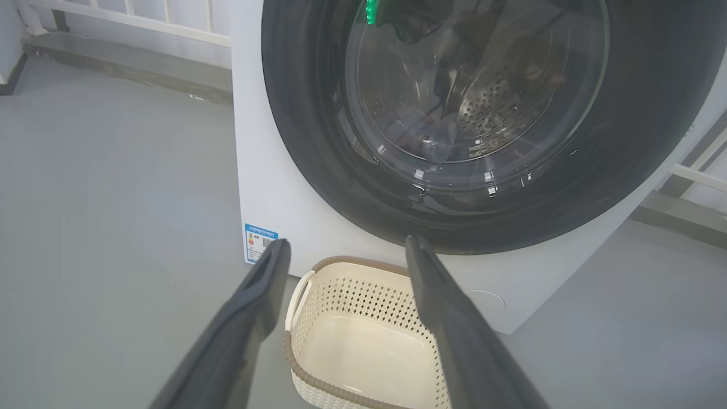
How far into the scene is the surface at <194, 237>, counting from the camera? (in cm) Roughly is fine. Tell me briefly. In camera coordinates, the surface at <194, 237> has a depth of 62 centimetres.
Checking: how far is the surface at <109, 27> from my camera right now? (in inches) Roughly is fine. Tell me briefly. Relative to the camera, the surface at <109, 27> sits at a depth of 40 inches.
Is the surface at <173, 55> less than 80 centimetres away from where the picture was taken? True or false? false
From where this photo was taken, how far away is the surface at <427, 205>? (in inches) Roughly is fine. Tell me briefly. From where the picture was taken, the surface at <427, 205> is about 16 inches away.
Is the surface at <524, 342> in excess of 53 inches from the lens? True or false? false
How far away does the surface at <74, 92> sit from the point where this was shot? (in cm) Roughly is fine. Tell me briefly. The surface at <74, 92> lies at roughly 86 centimetres from the camera.
